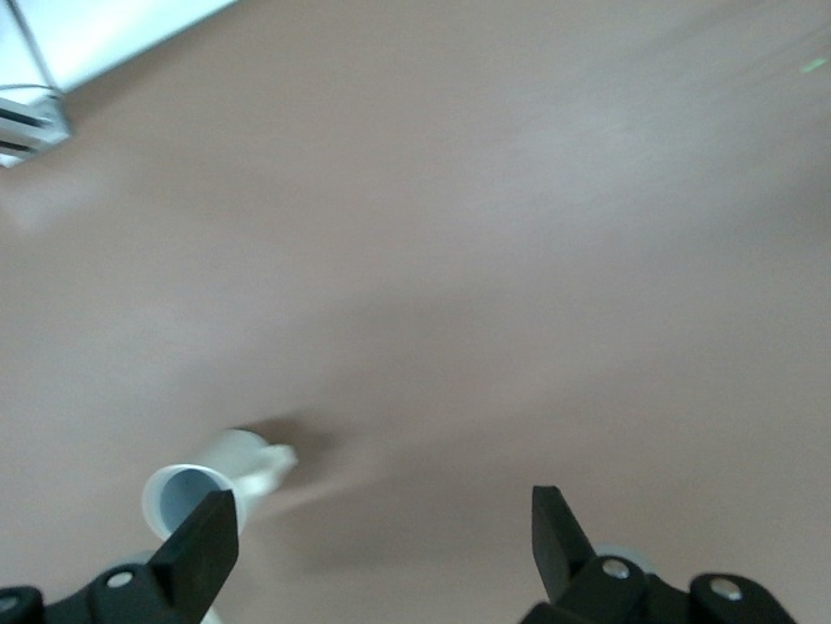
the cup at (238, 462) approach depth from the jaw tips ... 29.9 cm
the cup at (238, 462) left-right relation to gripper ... Left
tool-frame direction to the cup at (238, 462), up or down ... Down
